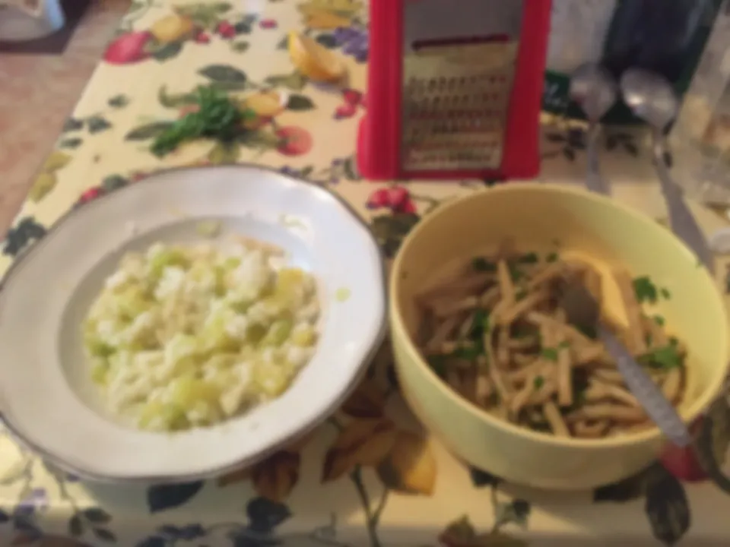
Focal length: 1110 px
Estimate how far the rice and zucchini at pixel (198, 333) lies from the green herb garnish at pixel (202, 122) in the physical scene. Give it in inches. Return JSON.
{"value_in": 8.9}
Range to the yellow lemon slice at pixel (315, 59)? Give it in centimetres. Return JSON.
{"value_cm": 90.5}
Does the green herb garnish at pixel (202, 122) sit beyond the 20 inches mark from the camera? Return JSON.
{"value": true}
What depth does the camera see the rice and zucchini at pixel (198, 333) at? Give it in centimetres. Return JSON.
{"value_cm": 69.9}
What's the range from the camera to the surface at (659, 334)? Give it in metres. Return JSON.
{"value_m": 0.673}
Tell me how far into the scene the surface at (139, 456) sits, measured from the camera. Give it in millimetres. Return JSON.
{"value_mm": 629}
